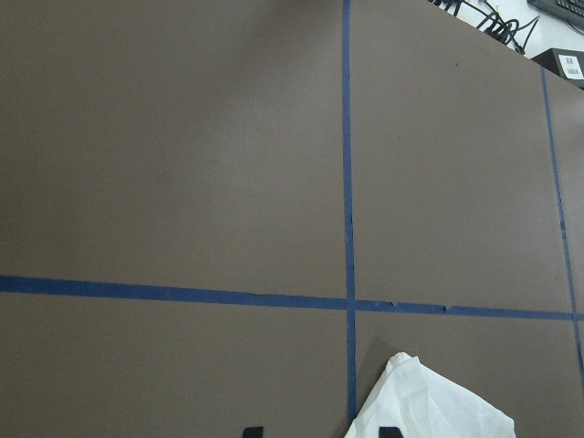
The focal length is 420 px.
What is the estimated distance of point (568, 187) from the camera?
65.2cm

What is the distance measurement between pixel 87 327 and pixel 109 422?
0.06 metres

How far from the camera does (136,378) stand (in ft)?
0.93

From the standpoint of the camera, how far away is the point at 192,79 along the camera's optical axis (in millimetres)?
353

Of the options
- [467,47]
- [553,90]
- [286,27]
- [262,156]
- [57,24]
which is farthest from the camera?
[553,90]

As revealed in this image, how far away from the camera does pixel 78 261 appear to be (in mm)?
280

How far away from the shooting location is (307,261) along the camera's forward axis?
0.37 m

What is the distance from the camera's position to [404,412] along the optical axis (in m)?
0.39

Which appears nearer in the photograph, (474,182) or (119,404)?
(119,404)

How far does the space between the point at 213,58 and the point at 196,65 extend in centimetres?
1.8

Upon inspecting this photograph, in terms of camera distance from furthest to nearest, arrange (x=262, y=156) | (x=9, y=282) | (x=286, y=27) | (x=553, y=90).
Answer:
1. (x=553, y=90)
2. (x=286, y=27)
3. (x=262, y=156)
4. (x=9, y=282)

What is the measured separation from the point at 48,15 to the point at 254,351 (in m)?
0.29

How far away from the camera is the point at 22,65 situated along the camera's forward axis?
11.31 inches

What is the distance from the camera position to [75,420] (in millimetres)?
261

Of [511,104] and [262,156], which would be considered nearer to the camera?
[262,156]

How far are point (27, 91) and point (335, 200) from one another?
25.9cm

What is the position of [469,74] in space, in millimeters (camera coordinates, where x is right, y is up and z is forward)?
(240, 199, 574)

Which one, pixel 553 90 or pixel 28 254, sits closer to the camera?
pixel 28 254

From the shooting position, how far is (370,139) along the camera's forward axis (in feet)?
1.47

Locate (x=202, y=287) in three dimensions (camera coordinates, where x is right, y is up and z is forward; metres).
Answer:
(-0.068, -0.050, 0.320)

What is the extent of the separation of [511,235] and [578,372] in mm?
211

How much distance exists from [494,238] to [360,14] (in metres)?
0.31

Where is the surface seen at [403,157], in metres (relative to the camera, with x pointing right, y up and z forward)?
(0.123, 0.071, 0.470)
